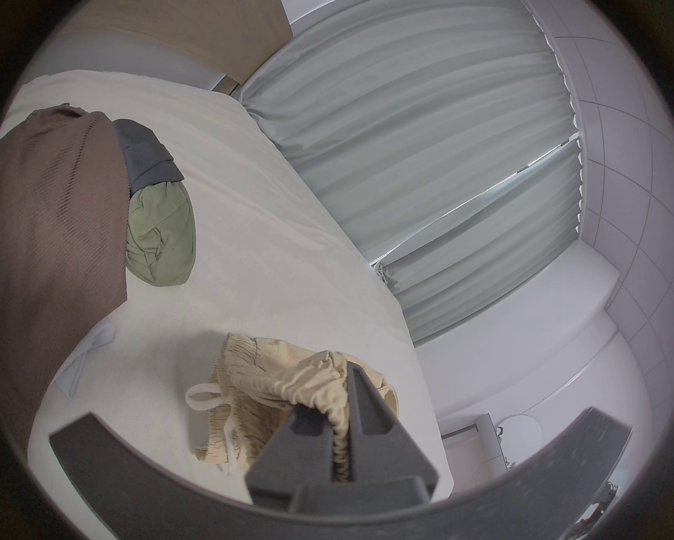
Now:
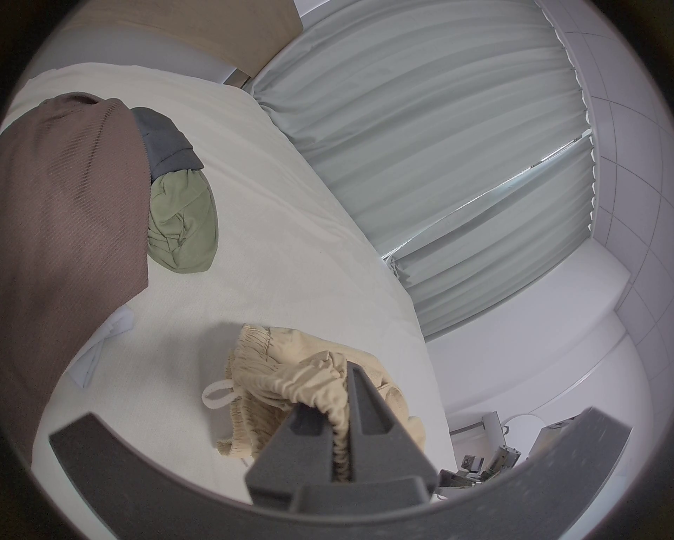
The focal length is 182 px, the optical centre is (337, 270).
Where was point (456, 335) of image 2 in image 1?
[446, 339]
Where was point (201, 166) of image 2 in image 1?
[181, 177]
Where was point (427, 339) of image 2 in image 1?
[416, 344]
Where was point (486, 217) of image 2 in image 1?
[473, 222]
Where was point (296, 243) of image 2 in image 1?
[278, 253]
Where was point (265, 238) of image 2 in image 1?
[245, 249]
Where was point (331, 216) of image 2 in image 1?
[317, 224]
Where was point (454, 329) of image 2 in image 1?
[444, 334]
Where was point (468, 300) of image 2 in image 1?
[457, 304]
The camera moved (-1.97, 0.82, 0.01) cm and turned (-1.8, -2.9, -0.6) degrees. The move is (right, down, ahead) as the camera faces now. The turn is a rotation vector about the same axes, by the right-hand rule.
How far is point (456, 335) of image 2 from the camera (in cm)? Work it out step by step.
Match in image 1: (446, 339)
Lens distortion: too large to triangulate
Estimated depth: about 179.7 cm
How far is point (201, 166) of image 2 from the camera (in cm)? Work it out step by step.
Match in image 1: (181, 177)
Lens distortion: too large to triangulate
Estimated depth: about 21.8 cm
